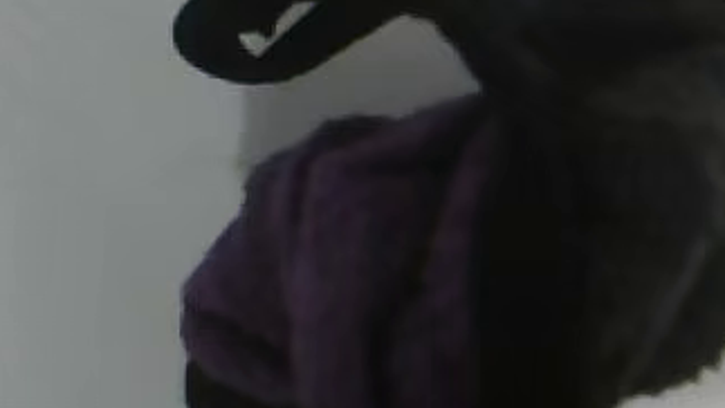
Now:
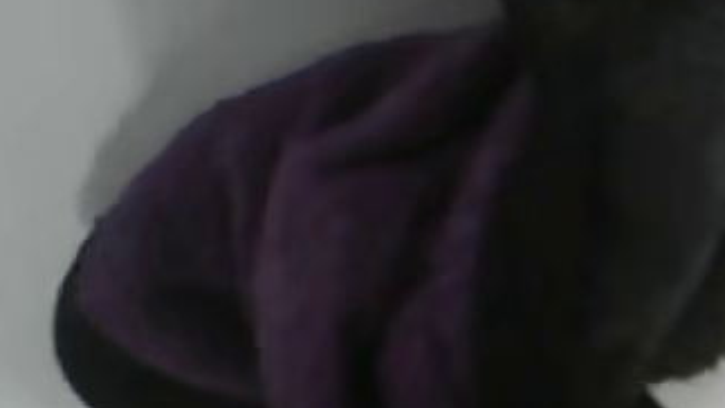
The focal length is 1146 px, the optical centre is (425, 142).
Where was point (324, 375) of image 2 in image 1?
on the gripper
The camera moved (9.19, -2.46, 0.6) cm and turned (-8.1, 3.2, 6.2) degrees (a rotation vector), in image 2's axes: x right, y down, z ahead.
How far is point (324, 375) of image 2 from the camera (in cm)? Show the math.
In image 1: it moves with the camera, so can't triangulate
Depth by eye ~ 9.2 cm
